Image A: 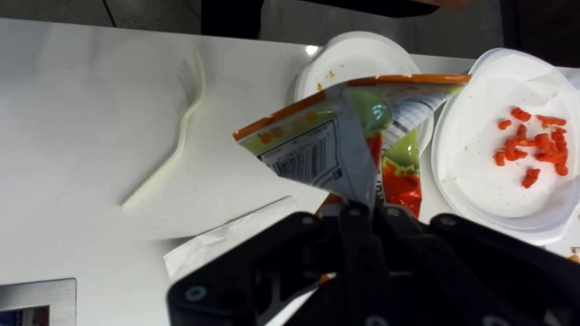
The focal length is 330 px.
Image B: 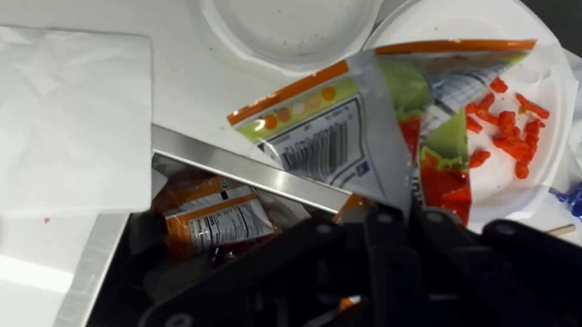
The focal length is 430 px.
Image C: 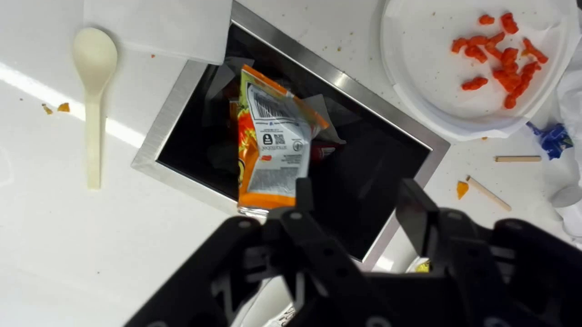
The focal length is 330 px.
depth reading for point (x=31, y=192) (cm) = 31.4
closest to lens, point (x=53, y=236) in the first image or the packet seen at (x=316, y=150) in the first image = packet seen at (x=316, y=150) in the first image
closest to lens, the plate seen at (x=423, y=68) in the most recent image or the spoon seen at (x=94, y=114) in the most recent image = spoon
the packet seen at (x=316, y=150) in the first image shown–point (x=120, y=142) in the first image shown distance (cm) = 19.1
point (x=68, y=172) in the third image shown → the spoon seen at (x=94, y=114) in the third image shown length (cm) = 6.3
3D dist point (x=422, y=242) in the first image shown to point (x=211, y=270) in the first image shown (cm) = 6.3
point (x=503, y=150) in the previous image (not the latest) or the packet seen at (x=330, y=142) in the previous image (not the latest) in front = packet seen at (x=330, y=142) in the previous image (not the latest)
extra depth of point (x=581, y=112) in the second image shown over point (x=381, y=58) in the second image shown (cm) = 24.3
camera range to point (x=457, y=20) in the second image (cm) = 35.6
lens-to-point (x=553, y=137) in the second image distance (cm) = 38.6
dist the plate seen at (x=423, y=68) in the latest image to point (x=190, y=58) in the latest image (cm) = 23.6
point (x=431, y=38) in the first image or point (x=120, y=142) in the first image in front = point (x=120, y=142) in the first image
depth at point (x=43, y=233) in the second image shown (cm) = 28.3
